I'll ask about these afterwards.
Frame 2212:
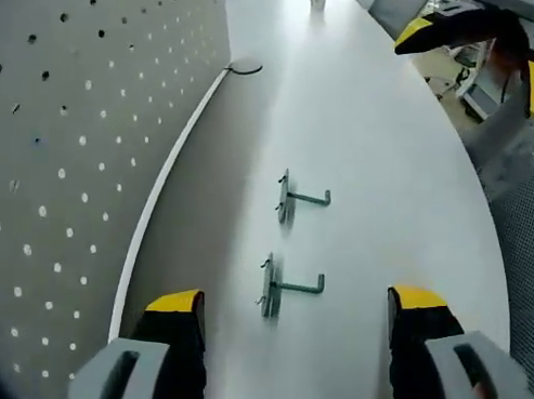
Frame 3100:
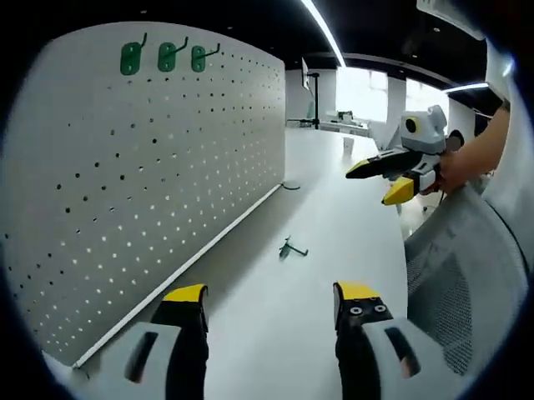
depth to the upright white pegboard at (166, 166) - 19.5 cm
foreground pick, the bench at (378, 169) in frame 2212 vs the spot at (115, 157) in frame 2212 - the spot at (115, 157) in frame 2212
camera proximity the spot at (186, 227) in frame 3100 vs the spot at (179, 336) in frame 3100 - the spot at (179, 336) in frame 3100
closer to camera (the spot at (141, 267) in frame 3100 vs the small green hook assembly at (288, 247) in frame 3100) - the spot at (141, 267) in frame 3100
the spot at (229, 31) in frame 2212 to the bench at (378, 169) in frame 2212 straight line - 53.3 cm
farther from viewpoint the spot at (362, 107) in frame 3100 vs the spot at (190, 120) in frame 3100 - the spot at (362, 107) in frame 3100
